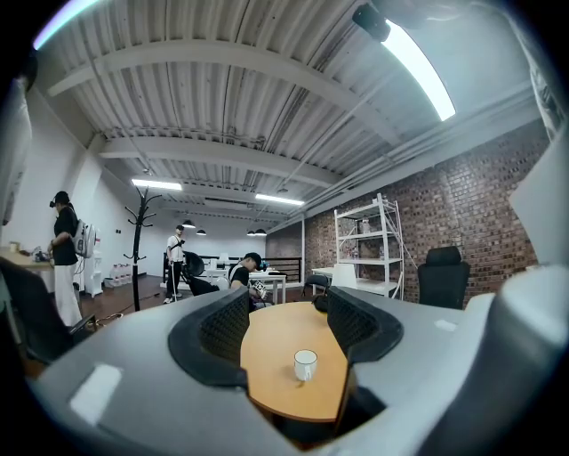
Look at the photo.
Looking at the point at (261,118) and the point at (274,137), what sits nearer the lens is the point at (261,118).
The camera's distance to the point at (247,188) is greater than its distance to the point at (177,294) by 1.24 m.
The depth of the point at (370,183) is 2.37 m.
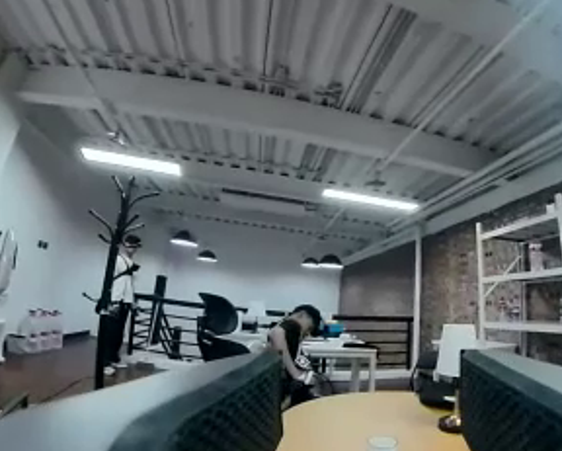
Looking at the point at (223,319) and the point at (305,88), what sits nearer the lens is the point at (223,319).
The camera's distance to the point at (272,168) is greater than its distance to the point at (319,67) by 2.03 m.
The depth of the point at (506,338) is 2.37 m.
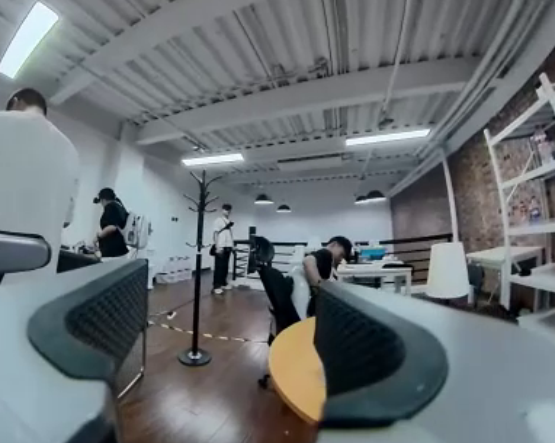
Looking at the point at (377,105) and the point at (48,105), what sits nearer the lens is the point at (48,105).
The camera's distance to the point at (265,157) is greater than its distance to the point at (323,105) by 2.11 m.
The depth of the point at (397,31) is 1.51 m.
